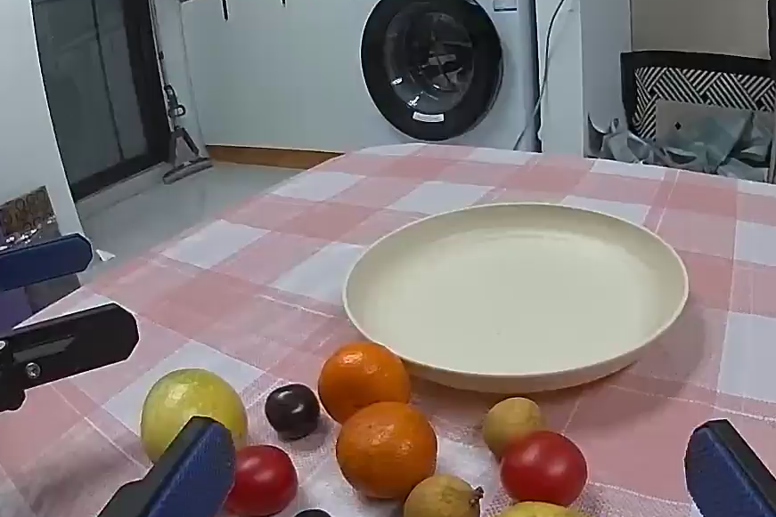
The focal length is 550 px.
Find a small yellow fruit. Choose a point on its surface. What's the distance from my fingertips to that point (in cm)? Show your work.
Where the fingertips would meet: pixel (464, 423), depth ≈ 12.9 cm
Small yellow fruit: pixel (511, 420), depth ≈ 20.8 cm
Forward = object depth − fingertip depth = 20.8 − 12.9 = 7.9 cm
Right of the fingertips ≈ 1.9 cm
Down from the fingertips ≈ 2.1 cm
Total distance = √(forward² + right² + down²) = √(7.9² + 1.9² + 2.1²) = 8.4 cm
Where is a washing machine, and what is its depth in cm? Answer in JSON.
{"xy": [442, 2], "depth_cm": 136.9}
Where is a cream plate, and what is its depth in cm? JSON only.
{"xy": [511, 295], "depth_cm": 32.2}
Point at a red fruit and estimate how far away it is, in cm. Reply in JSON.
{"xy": [541, 468], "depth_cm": 18.0}
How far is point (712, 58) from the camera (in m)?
1.561
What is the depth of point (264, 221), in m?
0.472
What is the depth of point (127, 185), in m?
2.122
